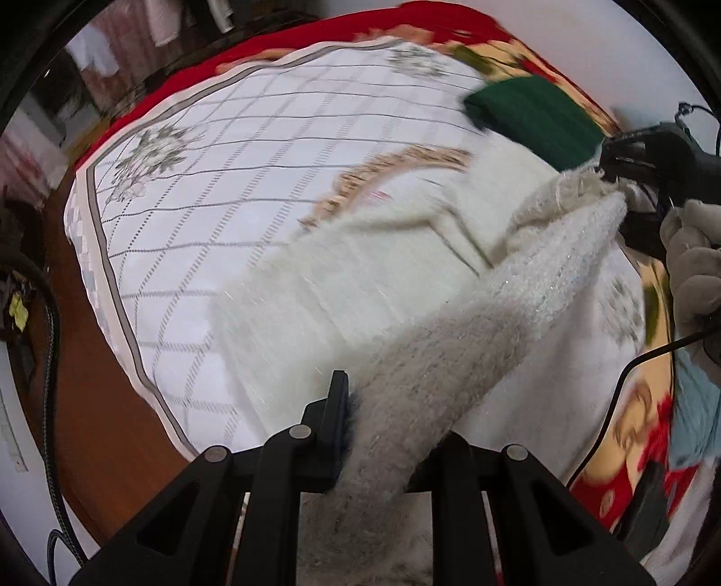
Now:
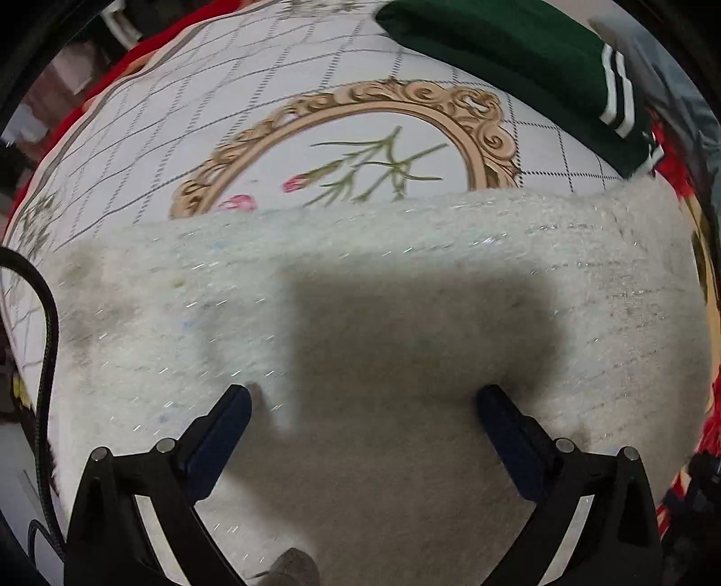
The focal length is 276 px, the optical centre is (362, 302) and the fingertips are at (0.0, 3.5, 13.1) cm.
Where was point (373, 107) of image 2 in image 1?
[453, 166]
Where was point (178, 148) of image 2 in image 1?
[334, 146]
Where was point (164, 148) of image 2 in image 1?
[321, 141]
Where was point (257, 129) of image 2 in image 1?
[391, 157]
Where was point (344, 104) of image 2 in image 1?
[439, 160]
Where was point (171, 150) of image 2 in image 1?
[328, 145]
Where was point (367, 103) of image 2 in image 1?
[451, 163]
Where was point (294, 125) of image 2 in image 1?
[412, 163]
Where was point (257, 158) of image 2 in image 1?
[394, 176]
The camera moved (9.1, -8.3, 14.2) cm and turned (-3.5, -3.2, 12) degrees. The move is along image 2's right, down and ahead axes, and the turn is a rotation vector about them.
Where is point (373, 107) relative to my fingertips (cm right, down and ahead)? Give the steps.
In image 1: (453, 166)
Lens distortion: too large to triangulate
Estimated depth ≈ 16.5 cm
Right of the camera ≈ 0.8 cm
Down from the camera ≈ -14.3 cm
From the fingertips = (right, down, depth) - fingertips = (0.8, -14.3, 16.5) - (0.0, 3.5, 13.1) = (0.8, -17.8, 3.4) cm
Is that point where the fingertips would close? no
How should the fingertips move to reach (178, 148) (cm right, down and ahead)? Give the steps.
In image 1: (334, 146)
Lens distortion: too large to triangulate
Estimated depth ≈ 16.6 cm
Right of the camera ≈ -15.5 cm
Down from the camera ≈ -13.0 cm
From the fingertips = (right, down, depth) - fingertips = (-15.5, -13.0, 16.6) - (0.0, 3.5, 13.1) = (-15.5, -16.5, 3.5) cm
Is that point where the fingertips would close? no
